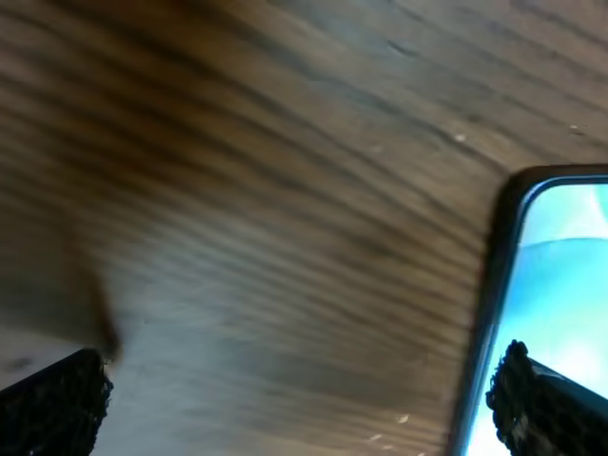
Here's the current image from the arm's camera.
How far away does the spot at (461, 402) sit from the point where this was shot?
Estimated at 0.127 metres.
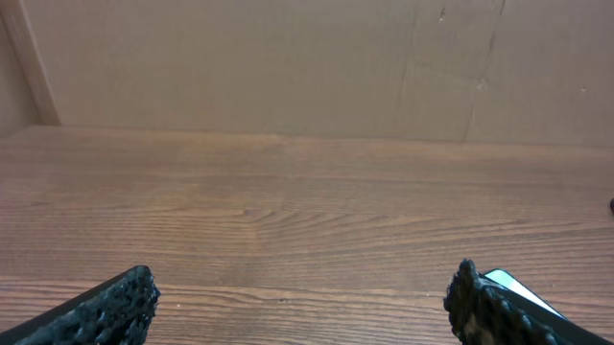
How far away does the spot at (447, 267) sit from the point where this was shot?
Estimated at 0.330 metres.
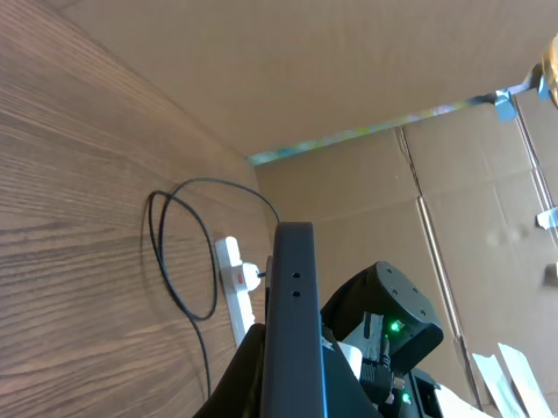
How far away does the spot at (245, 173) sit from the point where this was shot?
Estimated at 1.031 metres.
